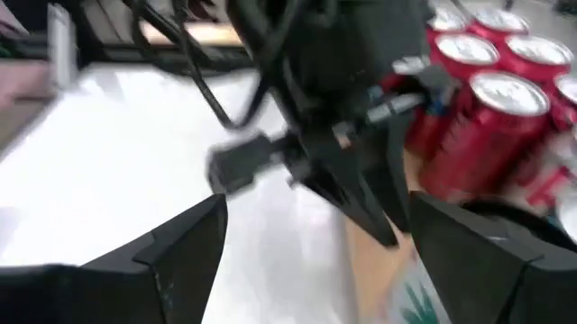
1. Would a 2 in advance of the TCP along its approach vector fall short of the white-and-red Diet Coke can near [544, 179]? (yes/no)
yes
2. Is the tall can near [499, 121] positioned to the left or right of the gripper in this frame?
right
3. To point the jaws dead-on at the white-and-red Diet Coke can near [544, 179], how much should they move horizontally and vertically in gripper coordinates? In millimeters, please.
173 mm right / 29 mm down
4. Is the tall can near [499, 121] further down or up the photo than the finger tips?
up
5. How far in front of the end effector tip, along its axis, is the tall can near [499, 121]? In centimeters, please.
11.9 cm
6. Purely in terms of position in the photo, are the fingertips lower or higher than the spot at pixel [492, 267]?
higher
